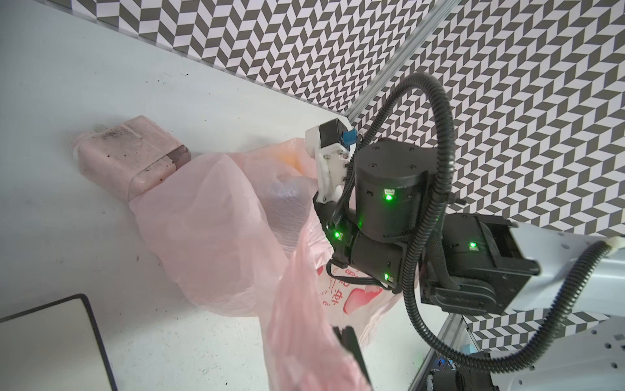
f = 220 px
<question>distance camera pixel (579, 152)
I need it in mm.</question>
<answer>Close to 498 mm.</answer>
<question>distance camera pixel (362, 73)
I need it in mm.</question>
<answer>Close to 707 mm.</answer>
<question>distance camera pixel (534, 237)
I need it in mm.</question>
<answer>Close to 176 mm.</answer>
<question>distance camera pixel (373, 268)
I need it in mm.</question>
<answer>Close to 202 mm.</answer>
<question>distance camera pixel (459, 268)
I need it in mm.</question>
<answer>Close to 169 mm.</answer>
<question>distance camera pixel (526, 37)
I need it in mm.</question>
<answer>Close to 531 mm.</answer>
